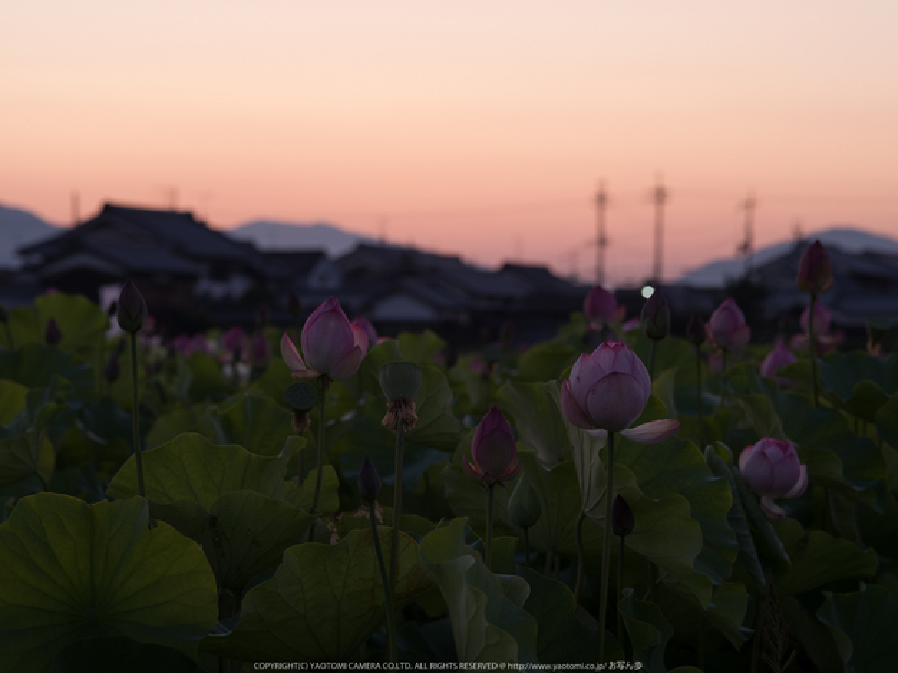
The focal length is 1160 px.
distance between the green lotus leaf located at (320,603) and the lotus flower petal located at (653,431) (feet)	2
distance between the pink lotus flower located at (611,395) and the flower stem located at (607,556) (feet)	1
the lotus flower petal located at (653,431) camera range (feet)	7
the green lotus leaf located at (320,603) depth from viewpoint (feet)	7
